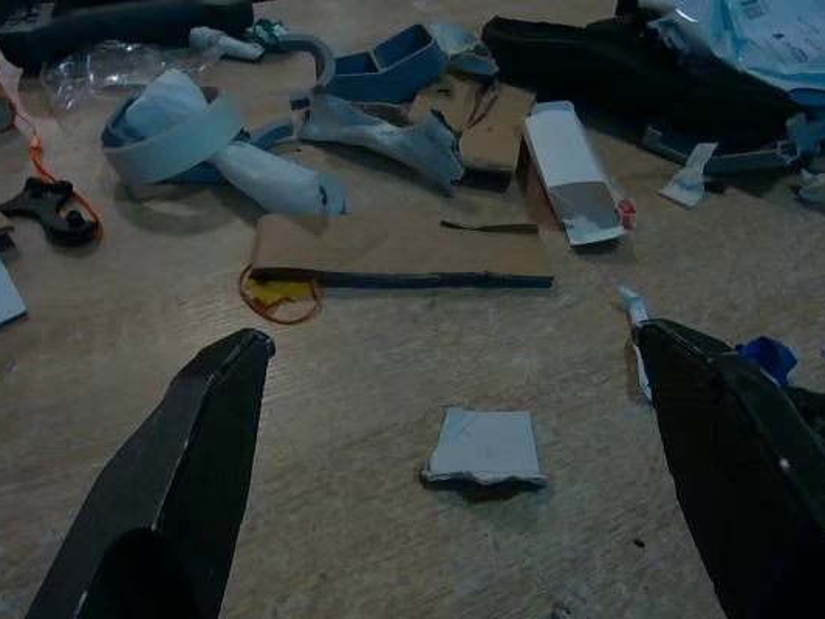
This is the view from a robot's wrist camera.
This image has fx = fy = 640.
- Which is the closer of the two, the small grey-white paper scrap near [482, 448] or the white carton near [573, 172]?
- The small grey-white paper scrap
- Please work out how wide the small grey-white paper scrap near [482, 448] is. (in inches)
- 1.4 in
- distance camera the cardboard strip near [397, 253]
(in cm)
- 31.0 cm
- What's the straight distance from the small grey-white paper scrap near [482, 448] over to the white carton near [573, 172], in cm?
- 16.7 cm
